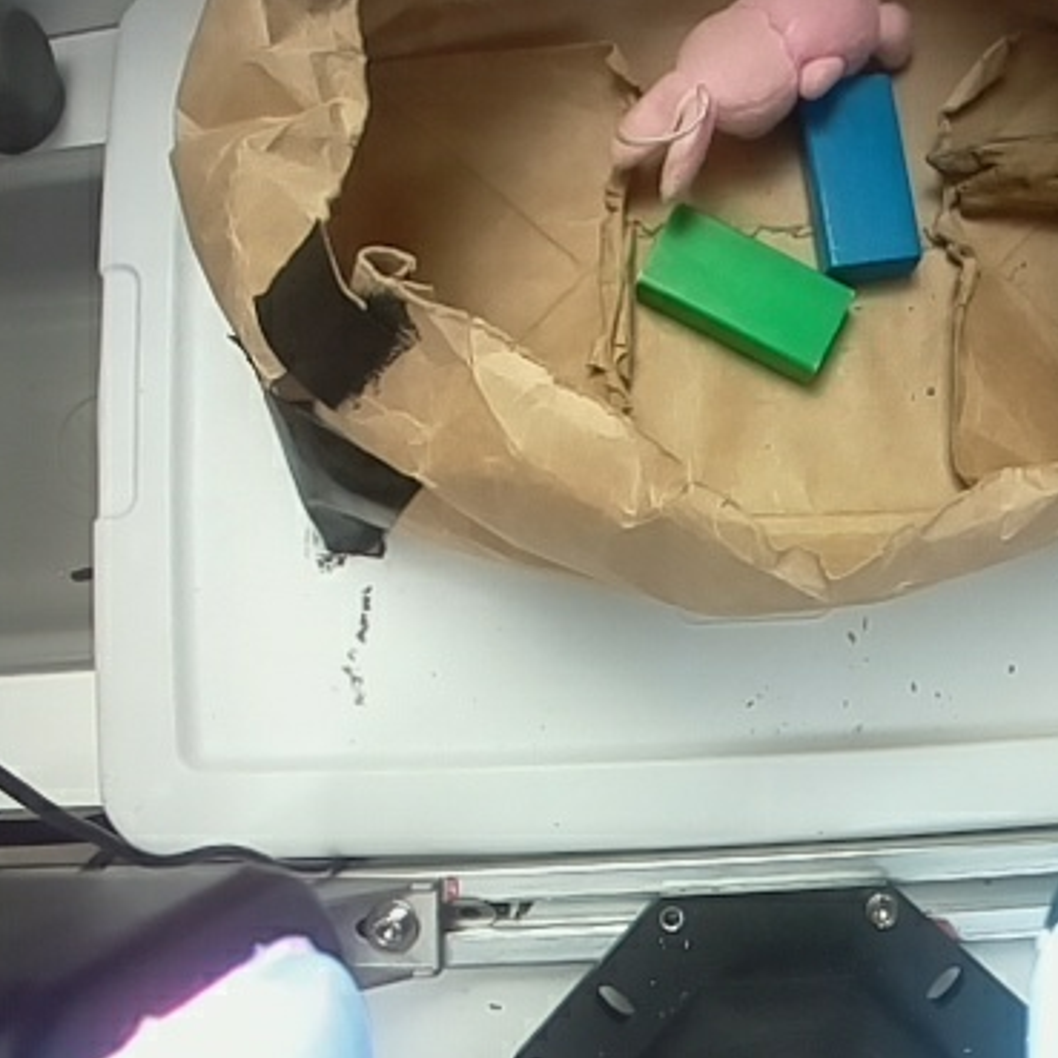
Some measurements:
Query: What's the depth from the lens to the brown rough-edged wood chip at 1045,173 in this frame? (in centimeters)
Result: Looks like 27.7 cm.
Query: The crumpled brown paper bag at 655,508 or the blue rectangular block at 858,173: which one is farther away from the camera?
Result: That's the blue rectangular block.
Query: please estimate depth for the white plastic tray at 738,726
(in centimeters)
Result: About 28.7 cm.
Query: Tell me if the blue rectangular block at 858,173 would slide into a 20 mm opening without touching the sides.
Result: no
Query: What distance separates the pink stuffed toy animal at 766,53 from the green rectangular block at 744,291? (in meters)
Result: They're about 0.067 m apart.
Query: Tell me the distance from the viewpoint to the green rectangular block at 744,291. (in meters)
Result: The green rectangular block at 744,291 sits about 0.284 m away.
